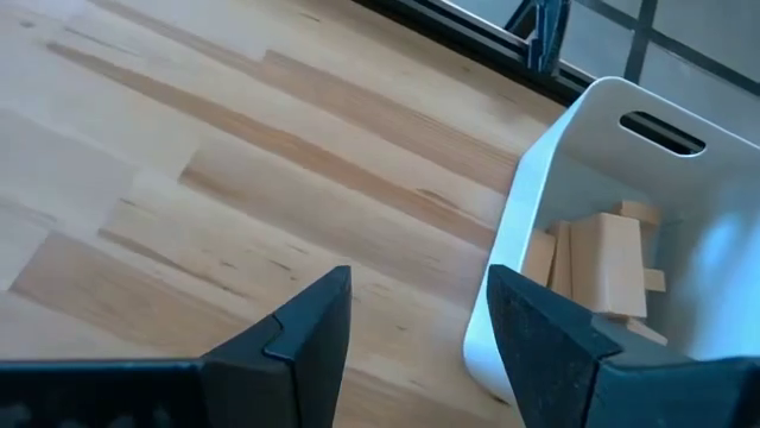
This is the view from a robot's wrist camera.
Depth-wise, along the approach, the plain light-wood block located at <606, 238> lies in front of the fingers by 13.0 centimeters.
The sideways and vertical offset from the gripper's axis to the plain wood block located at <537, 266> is 9.0 centimeters to the right and 6.9 centimeters down.
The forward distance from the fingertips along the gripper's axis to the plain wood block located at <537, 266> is 13.6 centimeters.
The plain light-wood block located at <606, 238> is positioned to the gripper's right.
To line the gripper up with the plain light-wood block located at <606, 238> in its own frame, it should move 12.9 centimeters to the right and 4.5 centimeters down.
